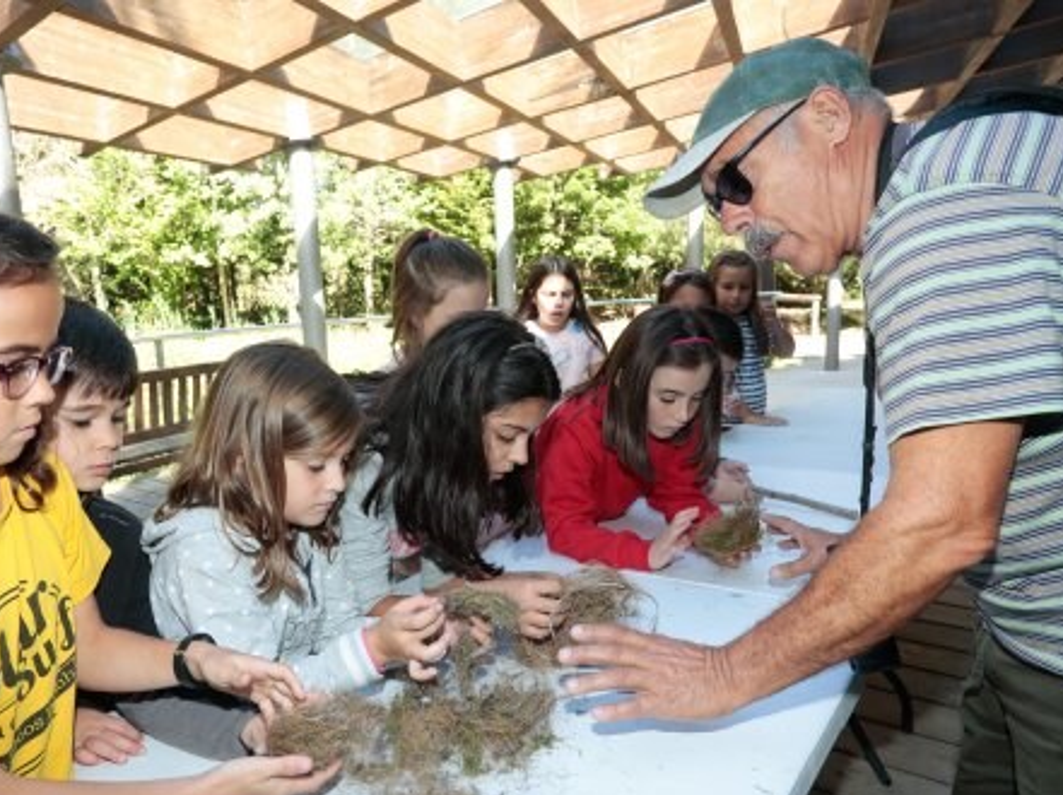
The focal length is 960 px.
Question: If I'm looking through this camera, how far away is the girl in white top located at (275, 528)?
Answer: 119 centimetres

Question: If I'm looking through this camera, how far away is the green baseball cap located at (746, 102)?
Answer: 105 centimetres

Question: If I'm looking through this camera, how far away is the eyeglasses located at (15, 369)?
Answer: 87 centimetres

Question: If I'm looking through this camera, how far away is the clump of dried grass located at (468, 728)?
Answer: 101 centimetres

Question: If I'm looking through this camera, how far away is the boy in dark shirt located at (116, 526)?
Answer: 125 centimetres

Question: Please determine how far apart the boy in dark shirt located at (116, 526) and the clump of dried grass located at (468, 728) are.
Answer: 55 centimetres

